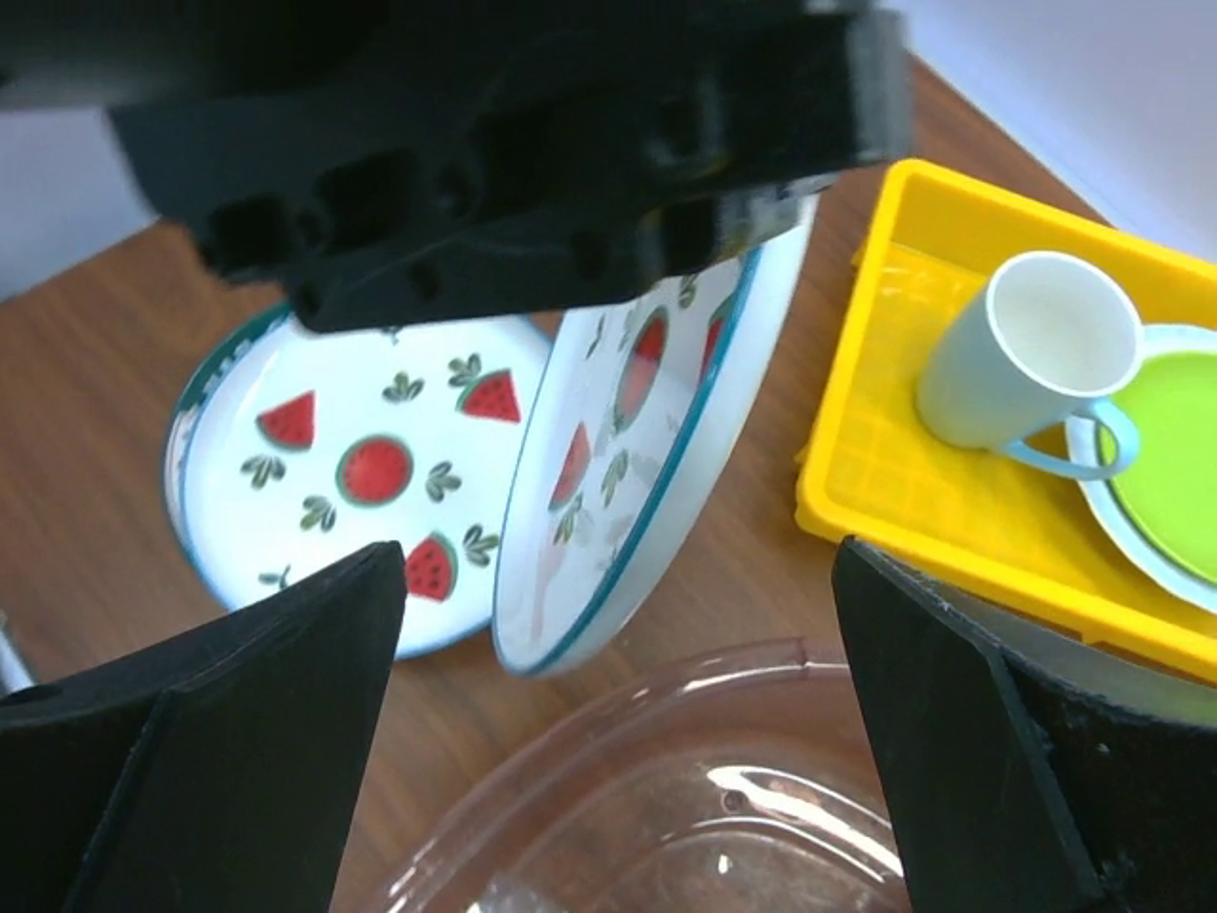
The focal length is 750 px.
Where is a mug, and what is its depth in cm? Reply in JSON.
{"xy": [1046, 341], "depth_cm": 40.2}
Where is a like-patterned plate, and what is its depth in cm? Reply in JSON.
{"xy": [314, 447], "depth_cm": 39.0}
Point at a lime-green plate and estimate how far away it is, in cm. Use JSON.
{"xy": [1168, 489], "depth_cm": 42.2}
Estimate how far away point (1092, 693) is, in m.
0.073
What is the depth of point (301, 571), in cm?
36.5
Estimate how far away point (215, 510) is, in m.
0.371
